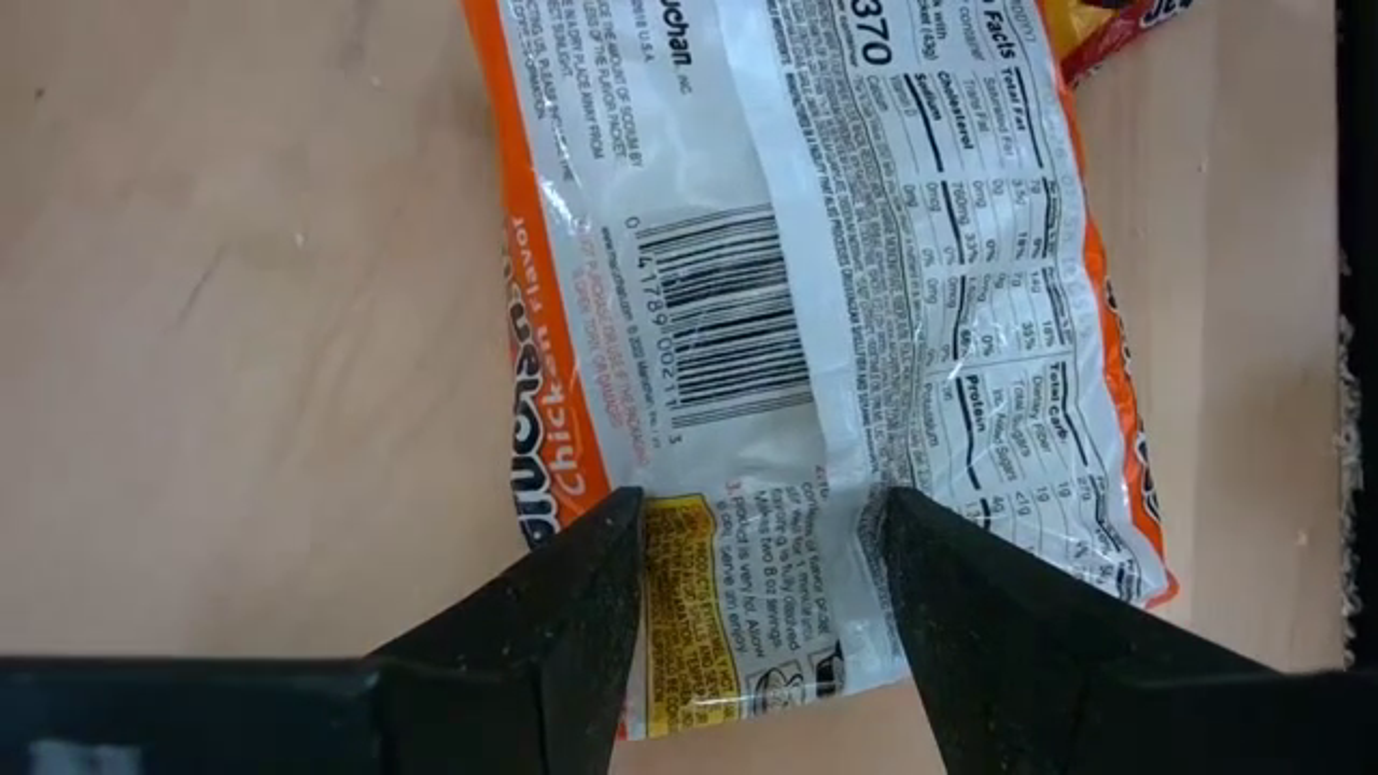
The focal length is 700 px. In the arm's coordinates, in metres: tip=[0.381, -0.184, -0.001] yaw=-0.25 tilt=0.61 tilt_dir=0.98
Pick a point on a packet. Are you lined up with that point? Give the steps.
Packet: at (814, 321)
Going straight down, the gripper lands at: (759, 516)
Offset right in the picture ≈ 0.005 m
Offset up in the picture ≈ 0.028 m
Picture right, in the arm's axes = (cos(yaw), sin(yaw)) = (cos(-0.25), sin(-0.25)) = (0.969, -0.247)
Picture up, in the arm's axes = (-sin(yaw), cos(yaw)) = (0.247, 0.969)
Move = offset right · picture right + offset up · picture up = 0.005 · (0.969, -0.247) + 0.028 · (0.247, 0.969) = (0.012, 0.026) m
New position = tip + move = (0.381, -0.184) + (0.012, 0.026) = (0.393, -0.158) m
Distance to move = √(0.012² + 0.026²) = 0.029 m
Lined up (within 0.02 m)? 0.029 ≥ 0.02, so no
